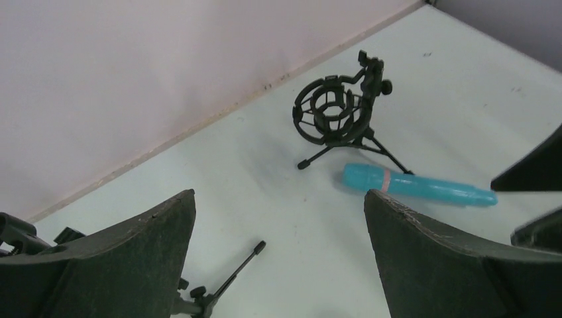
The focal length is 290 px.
Does the gap between the lens and pixel [416, 235] exceed 8.9 inches? Answer yes or no.
=> no
between pixel [521, 39] and pixel [169, 260] which is further from camera
=> pixel [521, 39]
the camera and pixel [99, 57] less than 20 inches apart? Answer yes or no.
=> yes
How much extra distance from the camera does pixel [72, 160] have compared with pixel [65, 73]?
=> ~3.9 inches
the depth at pixel [477, 291]?
=> ~2.5 inches
